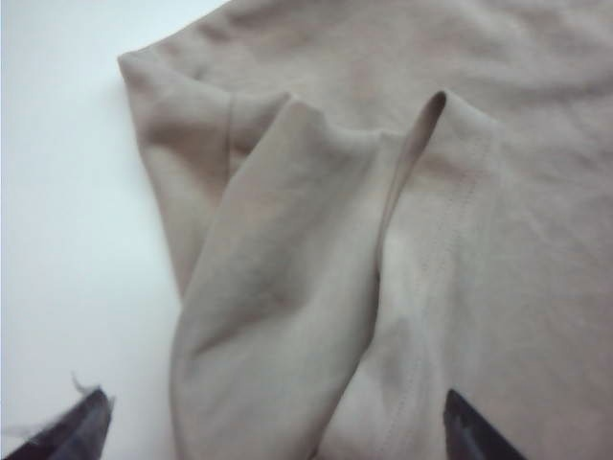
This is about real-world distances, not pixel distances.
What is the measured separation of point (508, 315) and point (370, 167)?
0.274 ft

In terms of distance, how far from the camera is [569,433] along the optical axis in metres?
0.179

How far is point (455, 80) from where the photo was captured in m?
0.186

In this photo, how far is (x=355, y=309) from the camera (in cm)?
16.4

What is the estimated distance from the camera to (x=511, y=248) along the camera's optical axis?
0.183 metres

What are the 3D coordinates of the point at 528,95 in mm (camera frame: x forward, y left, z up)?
(189, -92, 59)

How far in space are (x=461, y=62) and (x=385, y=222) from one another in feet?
0.257

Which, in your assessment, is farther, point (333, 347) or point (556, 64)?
point (556, 64)

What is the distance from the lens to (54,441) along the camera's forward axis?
0.254 feet

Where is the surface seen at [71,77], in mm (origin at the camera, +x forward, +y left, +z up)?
(172, 96, 61)

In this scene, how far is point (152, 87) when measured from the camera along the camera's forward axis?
0.168m

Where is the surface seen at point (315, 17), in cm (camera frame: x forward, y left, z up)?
(18.6, 0.0, 9.1)

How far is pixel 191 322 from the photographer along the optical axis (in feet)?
0.494

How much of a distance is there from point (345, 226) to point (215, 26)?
0.322 feet

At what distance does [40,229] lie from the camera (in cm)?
16.5

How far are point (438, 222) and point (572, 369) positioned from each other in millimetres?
83

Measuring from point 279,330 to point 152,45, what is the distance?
0.123 metres

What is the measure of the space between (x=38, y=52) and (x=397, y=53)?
0.474ft

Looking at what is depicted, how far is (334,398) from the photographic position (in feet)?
0.517
